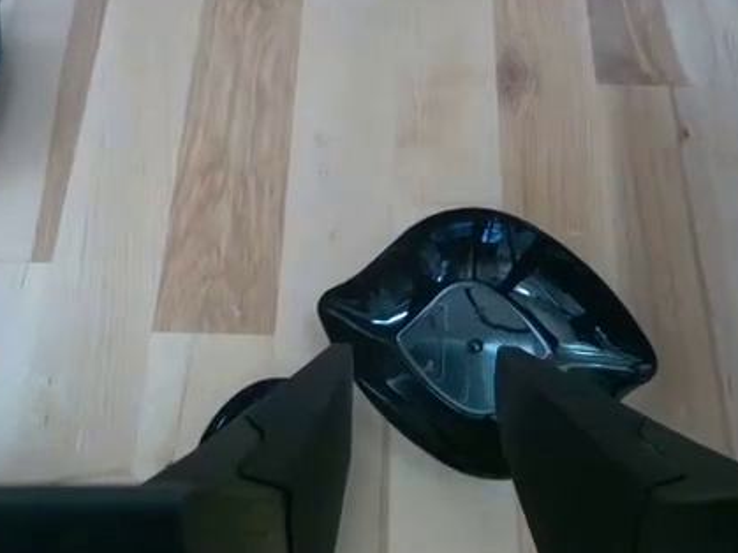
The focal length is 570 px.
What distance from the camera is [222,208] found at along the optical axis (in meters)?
0.231

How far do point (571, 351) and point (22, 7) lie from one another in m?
0.284

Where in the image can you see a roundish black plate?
[485, 339]

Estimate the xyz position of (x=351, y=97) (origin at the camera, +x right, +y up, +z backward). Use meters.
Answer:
(-0.008, 0.077, -0.247)

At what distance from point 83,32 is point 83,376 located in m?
0.158

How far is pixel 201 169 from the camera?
236 mm

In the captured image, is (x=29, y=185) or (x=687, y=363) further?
(x=29, y=185)

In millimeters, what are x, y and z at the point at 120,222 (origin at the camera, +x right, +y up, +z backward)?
(-99, 22, -229)

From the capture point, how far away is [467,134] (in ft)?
0.788

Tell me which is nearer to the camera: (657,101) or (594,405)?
(594,405)

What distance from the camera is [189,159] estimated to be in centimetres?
23.8

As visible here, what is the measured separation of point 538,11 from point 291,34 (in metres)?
0.114

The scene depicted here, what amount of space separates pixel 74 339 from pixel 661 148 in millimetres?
246

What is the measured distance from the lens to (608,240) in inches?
8.86

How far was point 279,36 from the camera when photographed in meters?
0.257

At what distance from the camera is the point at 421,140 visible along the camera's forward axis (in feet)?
0.786

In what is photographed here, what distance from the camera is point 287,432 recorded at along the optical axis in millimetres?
71

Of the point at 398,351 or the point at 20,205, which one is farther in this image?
the point at 20,205
